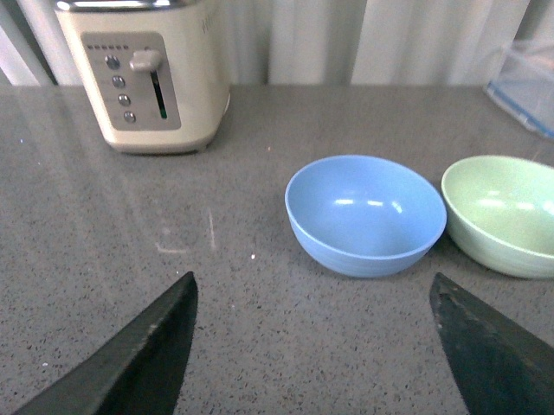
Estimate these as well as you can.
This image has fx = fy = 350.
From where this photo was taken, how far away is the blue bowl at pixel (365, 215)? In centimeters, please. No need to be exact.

34 cm

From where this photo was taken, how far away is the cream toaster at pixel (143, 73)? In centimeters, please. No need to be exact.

37 cm

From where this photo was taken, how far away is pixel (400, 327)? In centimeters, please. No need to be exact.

26 cm

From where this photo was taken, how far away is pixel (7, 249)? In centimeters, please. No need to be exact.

33 cm

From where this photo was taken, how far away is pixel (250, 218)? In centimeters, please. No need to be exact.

36 cm

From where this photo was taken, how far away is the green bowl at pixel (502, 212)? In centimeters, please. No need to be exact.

34 cm

